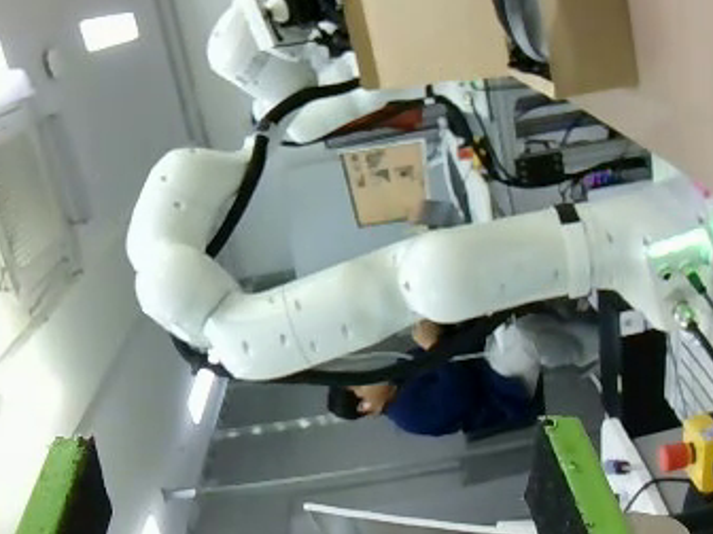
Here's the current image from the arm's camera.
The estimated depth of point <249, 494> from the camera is 14 feet.
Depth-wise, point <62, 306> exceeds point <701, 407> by 7 feet.
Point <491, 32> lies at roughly 3 feet from the camera.
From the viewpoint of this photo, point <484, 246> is 3 feet away.
